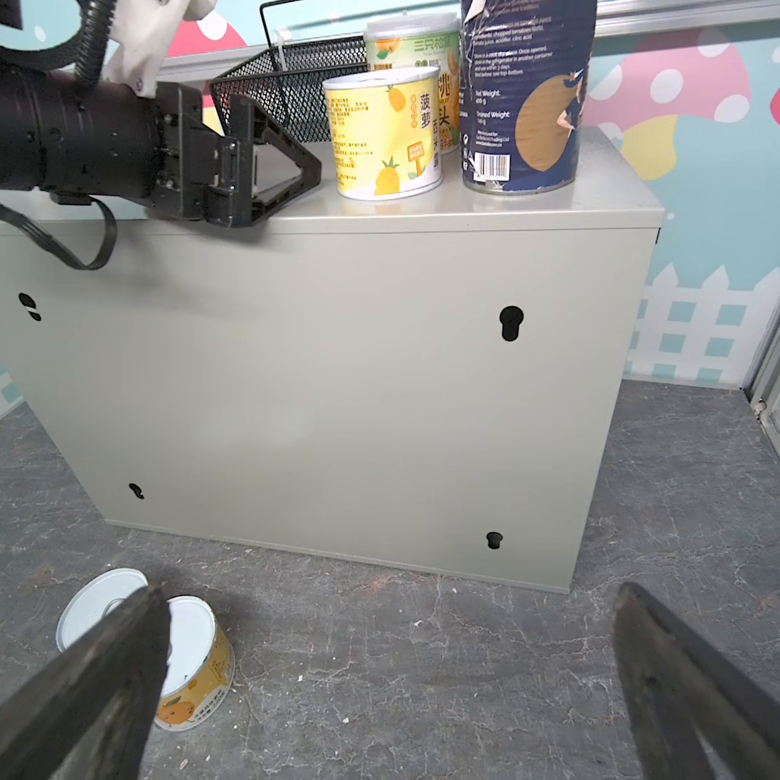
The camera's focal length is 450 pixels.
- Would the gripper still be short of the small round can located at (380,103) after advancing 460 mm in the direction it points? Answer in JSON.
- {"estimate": false}
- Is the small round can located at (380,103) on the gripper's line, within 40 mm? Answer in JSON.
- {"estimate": false}
